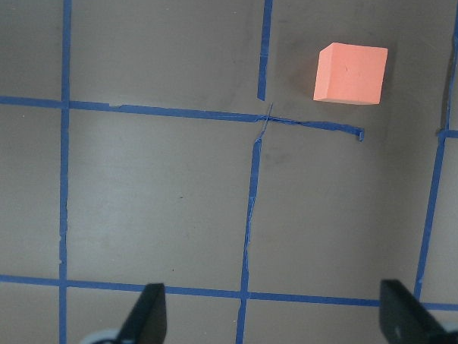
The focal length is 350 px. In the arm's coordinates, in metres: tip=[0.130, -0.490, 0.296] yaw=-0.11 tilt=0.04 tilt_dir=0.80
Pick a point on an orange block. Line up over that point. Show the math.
Orange block: at (351, 70)
Where the gripper would land: (249, 191)
Error right in the image ≈ 0.111 m
Error up in the image ≈ 0.139 m
Image right, in the arm's axes = (cos(yaw), sin(yaw)) = (cos(-0.11), sin(-0.11)) = (0.994, -0.110)
Image up, in the arm's axes = (-sin(yaw), cos(yaw)) = (0.110, 0.994)
Move = error right × image right + error up × image up = 0.111 × (0.994, -0.110) + 0.139 × (0.110, 0.994) = (0.126, 0.126) m
Target = tip + move = (0.130, -0.490) + (0.126, 0.126) = (0.256, -0.364) m
Length of the move = √(0.126² + 0.126²) = 0.178 m
Lined up to begin with (within 0.02 m)? 0.178 ≥ 0.02, so no
